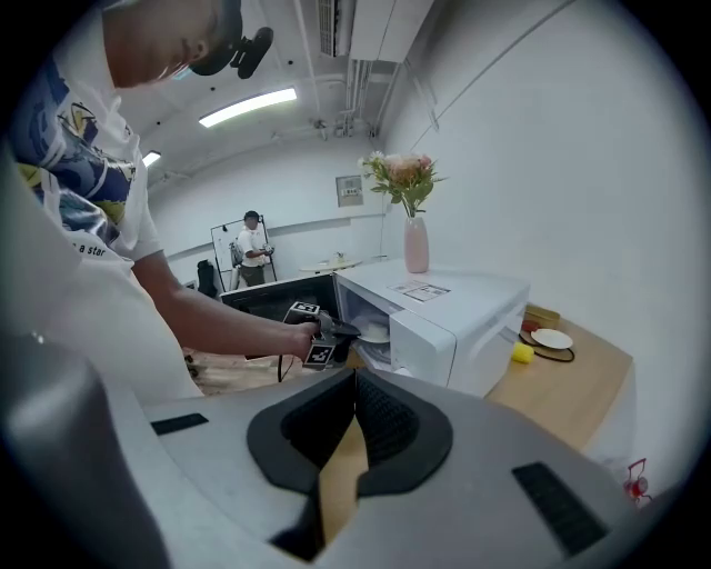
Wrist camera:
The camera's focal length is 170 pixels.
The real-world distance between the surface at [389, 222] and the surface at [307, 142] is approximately 7.2 ft.
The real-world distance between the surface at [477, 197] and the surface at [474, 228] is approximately 0.7 ft.
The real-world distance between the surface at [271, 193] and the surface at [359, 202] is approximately 5.4 ft.
